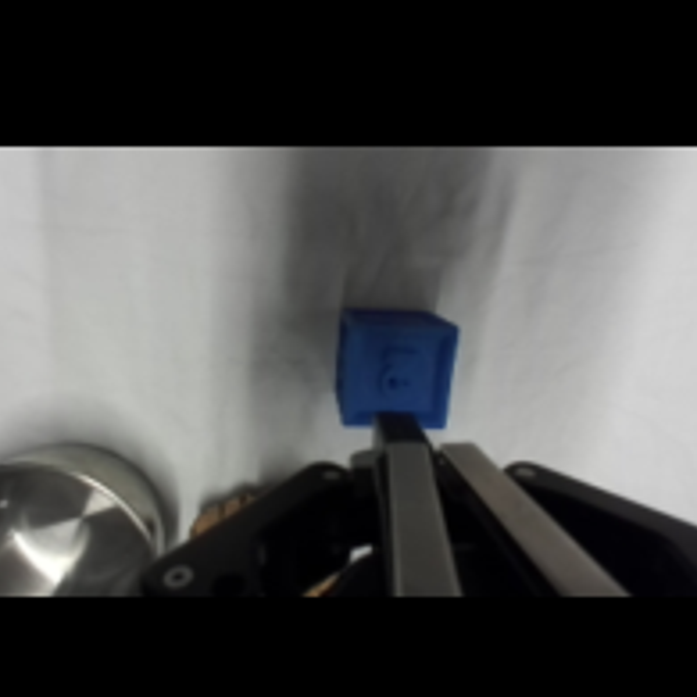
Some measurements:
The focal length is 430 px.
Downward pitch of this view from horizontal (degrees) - 76 degrees
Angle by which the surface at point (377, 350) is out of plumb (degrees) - 90 degrees
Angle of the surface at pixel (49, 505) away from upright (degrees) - 88 degrees
